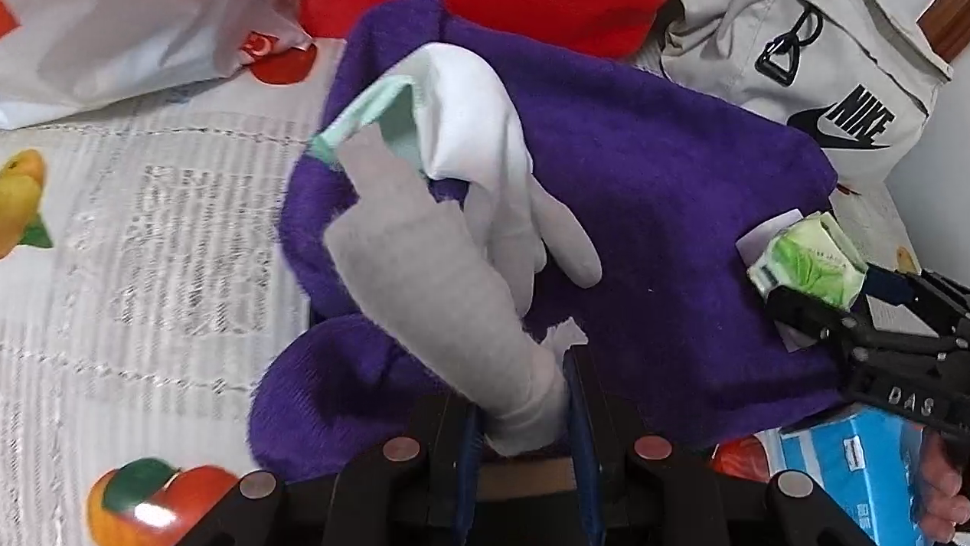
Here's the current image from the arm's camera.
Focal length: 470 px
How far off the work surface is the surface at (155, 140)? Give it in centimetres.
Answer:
~0.0 centimetres
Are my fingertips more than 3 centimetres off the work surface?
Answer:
yes
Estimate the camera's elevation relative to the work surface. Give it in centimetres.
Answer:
~18.7 centimetres
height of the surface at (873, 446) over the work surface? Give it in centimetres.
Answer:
~5.8 centimetres
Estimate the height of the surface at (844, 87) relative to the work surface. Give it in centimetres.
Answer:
~9.3 centimetres
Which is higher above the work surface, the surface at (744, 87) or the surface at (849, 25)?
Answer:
the surface at (849, 25)
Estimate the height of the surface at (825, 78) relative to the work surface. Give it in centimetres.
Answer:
~9.0 centimetres
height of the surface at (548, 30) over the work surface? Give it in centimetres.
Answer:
~3.2 centimetres
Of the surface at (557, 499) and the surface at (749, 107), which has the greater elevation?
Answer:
the surface at (557, 499)
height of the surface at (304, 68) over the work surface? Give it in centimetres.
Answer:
~0.0 centimetres
